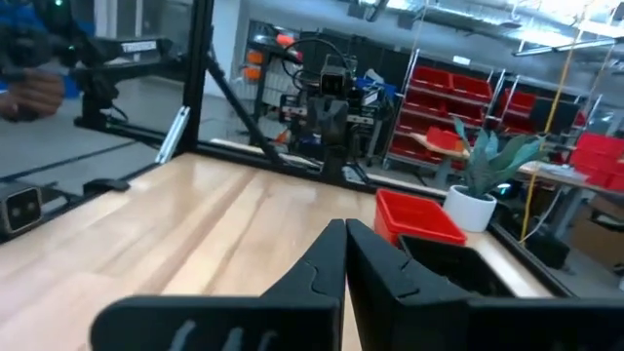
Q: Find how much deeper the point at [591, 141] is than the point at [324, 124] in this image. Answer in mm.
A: approx. 1744 millimetres
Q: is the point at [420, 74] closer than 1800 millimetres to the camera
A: no
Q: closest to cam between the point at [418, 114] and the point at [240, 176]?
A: the point at [240, 176]
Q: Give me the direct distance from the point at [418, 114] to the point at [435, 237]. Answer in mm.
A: approx. 3712 millimetres
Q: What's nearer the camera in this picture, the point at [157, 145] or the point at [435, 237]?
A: the point at [435, 237]
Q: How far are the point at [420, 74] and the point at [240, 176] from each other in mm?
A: approx. 3668 millimetres
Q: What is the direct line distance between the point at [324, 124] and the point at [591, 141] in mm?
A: approx. 2670 millimetres
